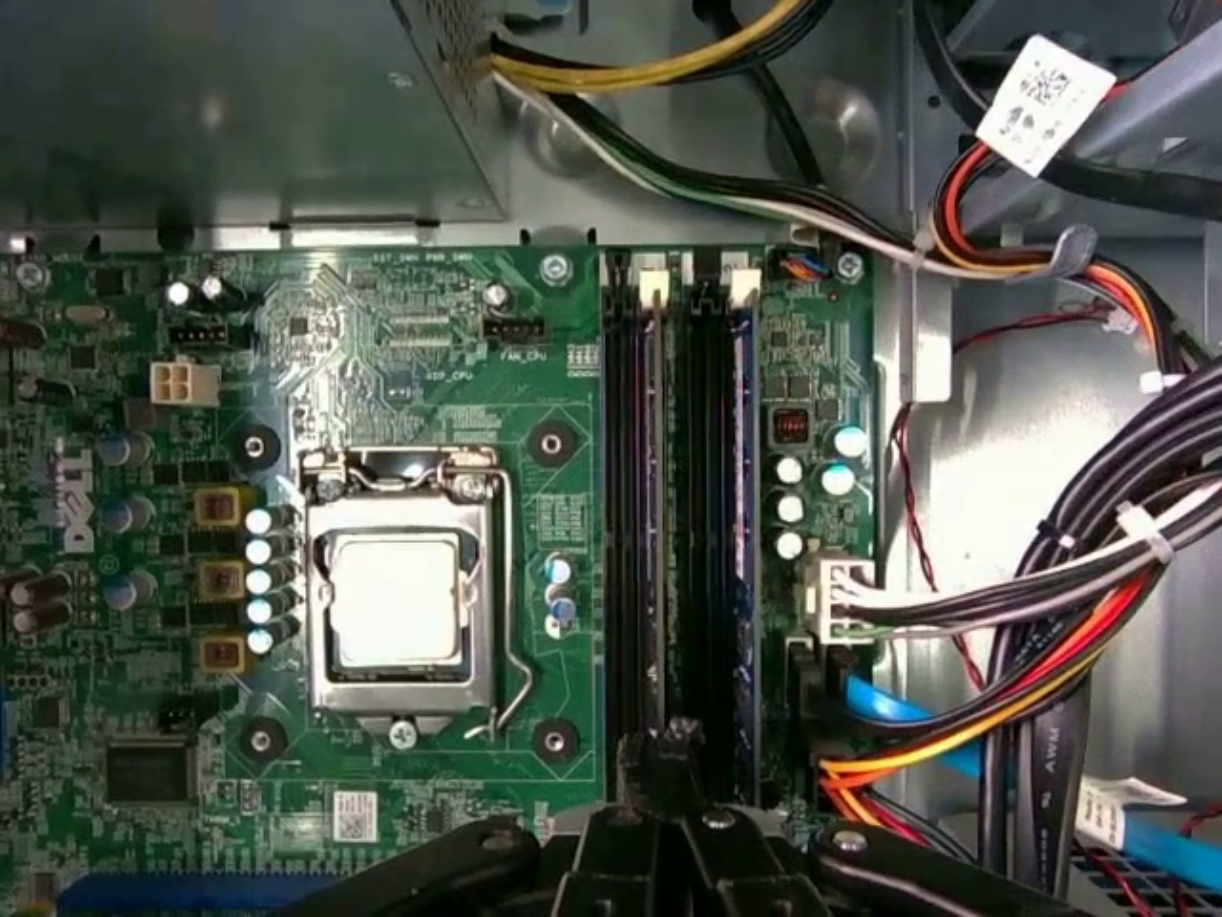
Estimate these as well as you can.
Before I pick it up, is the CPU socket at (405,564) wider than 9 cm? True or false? false
